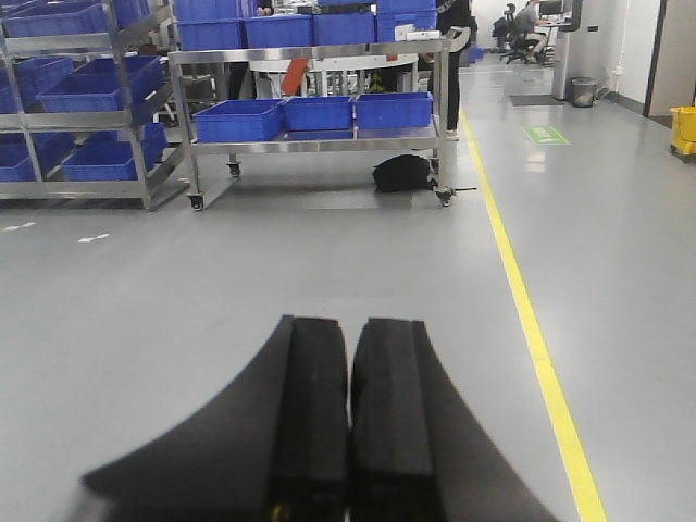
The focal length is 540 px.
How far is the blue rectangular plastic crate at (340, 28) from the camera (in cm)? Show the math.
True span ~ 30.7 cm
Endpoints: (314, 30), (374, 27)
Span in the image = sqrt((374 - 314)**2 + (30 - 27)**2) = 60 px
Distance = focal length * true span / span in the image = 540 * 30.7 / 60 = 276.3 cm
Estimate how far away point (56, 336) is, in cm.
184.7
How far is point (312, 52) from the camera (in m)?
2.709
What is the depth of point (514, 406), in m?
1.413
